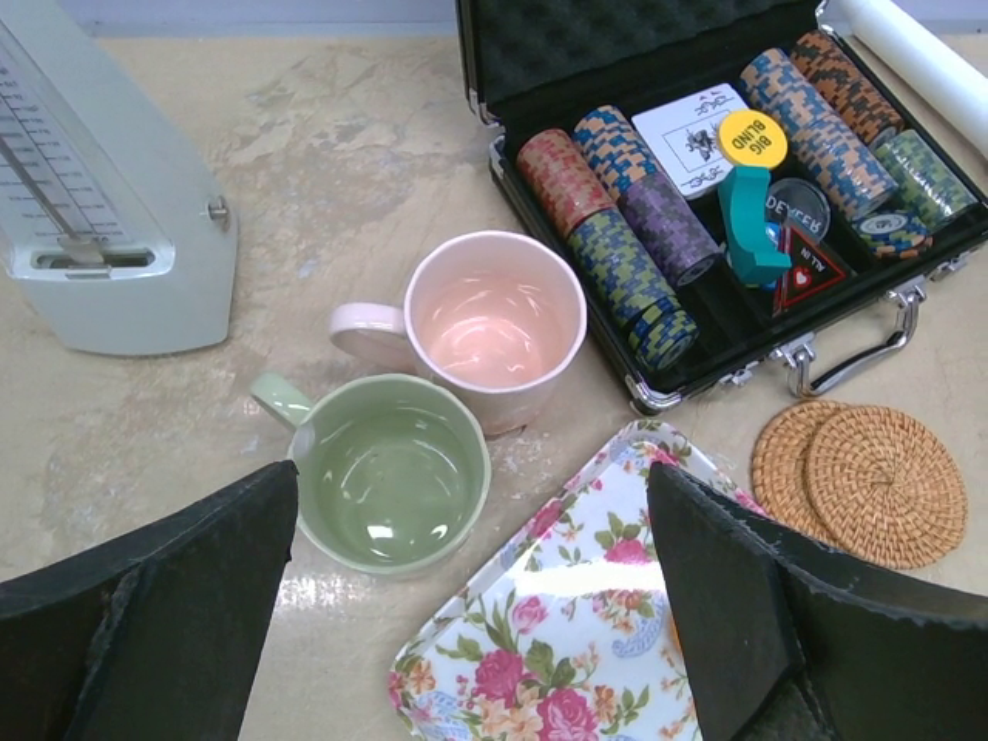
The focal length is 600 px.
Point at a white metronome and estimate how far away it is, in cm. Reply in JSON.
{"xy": [118, 224], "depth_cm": 28.6}
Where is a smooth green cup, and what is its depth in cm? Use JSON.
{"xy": [389, 454], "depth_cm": 33.7}
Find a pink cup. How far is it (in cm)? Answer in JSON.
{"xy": [488, 324], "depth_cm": 37.0}
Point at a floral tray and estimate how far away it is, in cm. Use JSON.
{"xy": [553, 647], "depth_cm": 31.6}
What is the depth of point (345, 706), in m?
0.30
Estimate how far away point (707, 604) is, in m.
0.11
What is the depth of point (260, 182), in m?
0.41
